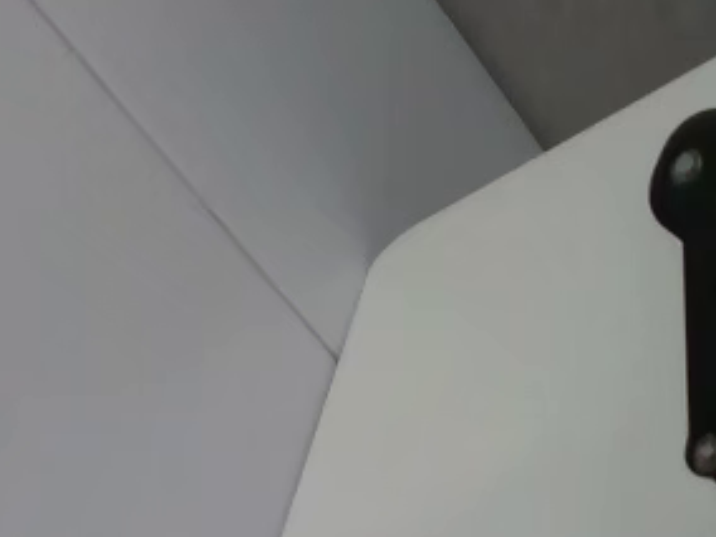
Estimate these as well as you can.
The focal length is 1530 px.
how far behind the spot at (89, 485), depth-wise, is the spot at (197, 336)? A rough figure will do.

Approx. 85 mm.

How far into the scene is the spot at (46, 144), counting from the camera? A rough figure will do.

Approx. 589 mm.

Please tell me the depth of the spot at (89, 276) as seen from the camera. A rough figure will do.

Approx. 581 mm.

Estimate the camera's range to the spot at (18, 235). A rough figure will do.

Approx. 557 mm.

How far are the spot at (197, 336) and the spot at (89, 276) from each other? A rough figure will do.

Approx. 61 mm.

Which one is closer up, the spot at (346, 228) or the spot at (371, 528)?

The spot at (371, 528).

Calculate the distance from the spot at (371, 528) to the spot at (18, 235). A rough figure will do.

Approx. 167 mm.

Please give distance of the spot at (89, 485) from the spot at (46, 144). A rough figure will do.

Approx. 136 mm.

